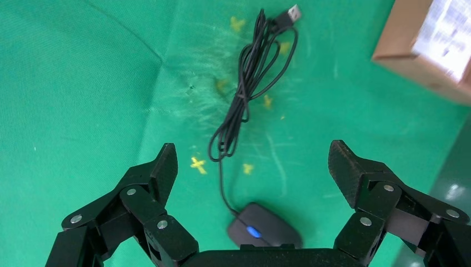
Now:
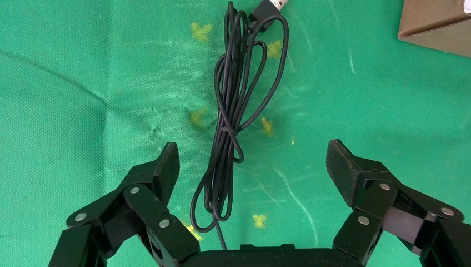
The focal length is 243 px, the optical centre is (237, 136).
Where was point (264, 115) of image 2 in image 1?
[267, 94]
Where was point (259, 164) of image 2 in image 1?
[256, 128]
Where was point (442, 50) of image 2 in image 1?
[400, 74]
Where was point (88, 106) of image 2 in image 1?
[150, 60]
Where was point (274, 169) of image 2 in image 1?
[266, 134]
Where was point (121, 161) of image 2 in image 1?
[163, 104]
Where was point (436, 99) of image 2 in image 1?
[390, 109]
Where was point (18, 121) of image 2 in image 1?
[101, 61]
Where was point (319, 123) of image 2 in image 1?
[304, 108]
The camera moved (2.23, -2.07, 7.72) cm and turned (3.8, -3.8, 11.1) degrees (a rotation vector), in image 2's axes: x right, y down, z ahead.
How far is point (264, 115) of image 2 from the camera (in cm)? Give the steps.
In image 1: (267, 94)
Lens distortion: small
Corrected for the turn = (267, 94) rotated by (-3.8, 3.8, -11.1) degrees = (276, 104)
Parallax in x = 276 - 264 = 12 px
Pixels from centre = 276 - 237 = 39 px
Depth = (focal length * move right - pixels from centre * move ahead) / parallax = (243 * 2.23 - 39 * 7.72) / 12 = (541.89 - 301.08) / 12 = 240.81 / 12 = 20.1 cm
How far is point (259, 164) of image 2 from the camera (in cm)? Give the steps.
In image 1: (256, 128)
Lens distortion: small
Corrected for the turn = (256, 128) rotated by (-3.8, 3.8, -11.1) degrees = (272, 139)
Parallax in y = 139 - 164 = -25 px
Pixels from centre = 139 - 136 = 3 px
Depth = (focal length * move down - pixels from centre * move ahead) / parallax = (243 * (-2.07) - 3 * 7.72) / (-25) = (-503.01 - 23.16) / (-25) = -526.17 / (-25) = 21.0 cm
